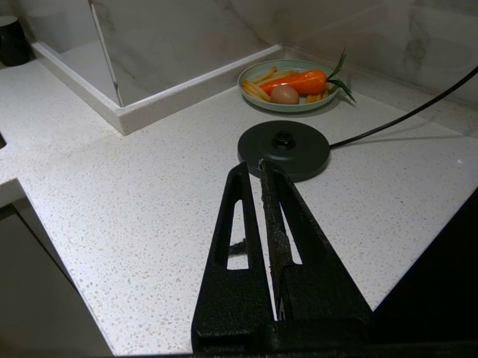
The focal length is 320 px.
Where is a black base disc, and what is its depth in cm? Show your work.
Position in the image: (285, 142)
Endpoints: (238, 144), (329, 155)
Size in the image = √((329 - 238)² + (155 - 144)²) = 92 px
Real size ≈ 13.5 cm
Depth = focal length × real size / size in the image = 320 × 13.5 / 92 = 47.0 cm
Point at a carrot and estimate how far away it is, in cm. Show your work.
Position in the image: (307, 82)
Endpoints: (260, 86), (326, 80)
Size in the image = √((326 - 260)² + (86 - 80)²) = 66 px
Real size ≈ 12.1 cm
Depth = focal length × real size / size in the image = 320 × 12.1 / 66 = 58.7 cm
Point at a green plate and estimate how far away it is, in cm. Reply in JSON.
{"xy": [285, 65], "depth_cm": 66.2}
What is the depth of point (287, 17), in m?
0.676
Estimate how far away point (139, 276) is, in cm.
35.7
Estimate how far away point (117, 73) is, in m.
0.506
